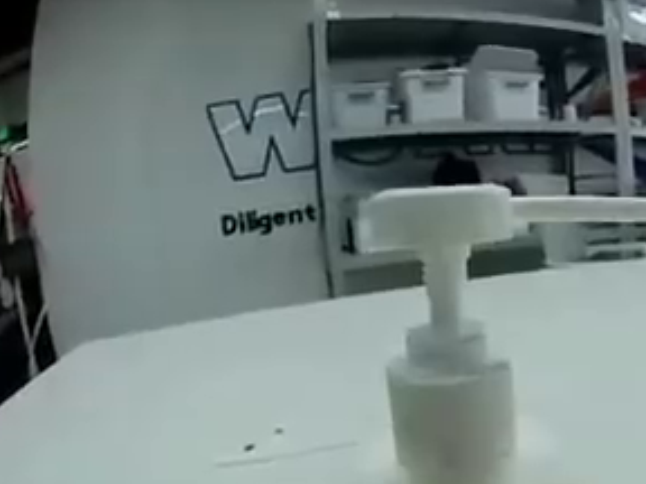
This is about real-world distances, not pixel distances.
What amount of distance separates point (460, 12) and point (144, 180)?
181.3 cm

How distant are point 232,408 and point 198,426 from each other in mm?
49

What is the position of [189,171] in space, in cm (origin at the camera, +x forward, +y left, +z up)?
(260.0, 76.3, 40.9)

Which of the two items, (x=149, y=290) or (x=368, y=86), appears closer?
(x=368, y=86)

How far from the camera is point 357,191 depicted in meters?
2.683

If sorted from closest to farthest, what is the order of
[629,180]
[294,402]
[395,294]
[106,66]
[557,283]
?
1. [294,402]
2. [557,283]
3. [395,294]
4. [629,180]
5. [106,66]

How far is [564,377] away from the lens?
1.396 ft

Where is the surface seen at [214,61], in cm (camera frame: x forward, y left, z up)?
(257.8, 67.8, 103.9)

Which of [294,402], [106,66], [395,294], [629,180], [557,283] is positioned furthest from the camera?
[106,66]

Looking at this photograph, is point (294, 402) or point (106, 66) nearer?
point (294, 402)

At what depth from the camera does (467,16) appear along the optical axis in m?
1.959

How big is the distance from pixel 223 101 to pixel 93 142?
77.8 cm

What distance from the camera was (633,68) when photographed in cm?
247.8

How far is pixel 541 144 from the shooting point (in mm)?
2616

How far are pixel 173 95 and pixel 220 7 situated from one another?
573mm

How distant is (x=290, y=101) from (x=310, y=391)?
2353 mm

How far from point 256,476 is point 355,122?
6.628 ft

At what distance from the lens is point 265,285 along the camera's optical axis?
2.690 metres

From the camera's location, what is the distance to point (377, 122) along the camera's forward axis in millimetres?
2218

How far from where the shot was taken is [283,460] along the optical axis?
366 mm

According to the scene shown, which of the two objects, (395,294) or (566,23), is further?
(566,23)

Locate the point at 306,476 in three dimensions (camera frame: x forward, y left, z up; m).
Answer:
(0.335, 0.021, -0.175)

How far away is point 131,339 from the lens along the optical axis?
0.974m
